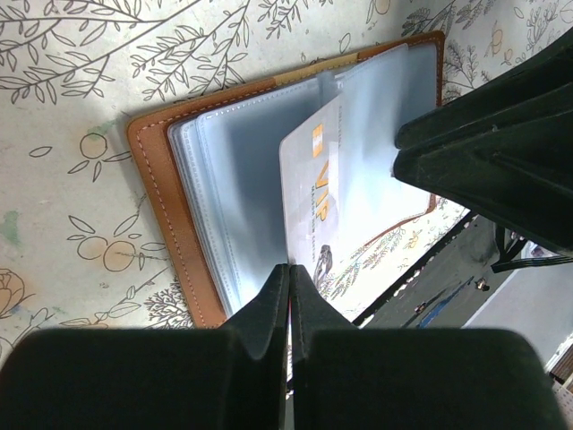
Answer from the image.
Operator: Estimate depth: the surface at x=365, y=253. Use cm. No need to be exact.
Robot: 23cm
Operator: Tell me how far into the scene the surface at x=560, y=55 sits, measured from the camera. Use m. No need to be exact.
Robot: 0.16m
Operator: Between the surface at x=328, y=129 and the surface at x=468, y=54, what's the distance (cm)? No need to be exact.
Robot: 12cm
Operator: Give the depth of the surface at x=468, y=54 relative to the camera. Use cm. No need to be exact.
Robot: 21cm
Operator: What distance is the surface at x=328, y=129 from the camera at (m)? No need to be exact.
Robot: 0.15m
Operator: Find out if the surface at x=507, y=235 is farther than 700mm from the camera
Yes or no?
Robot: no
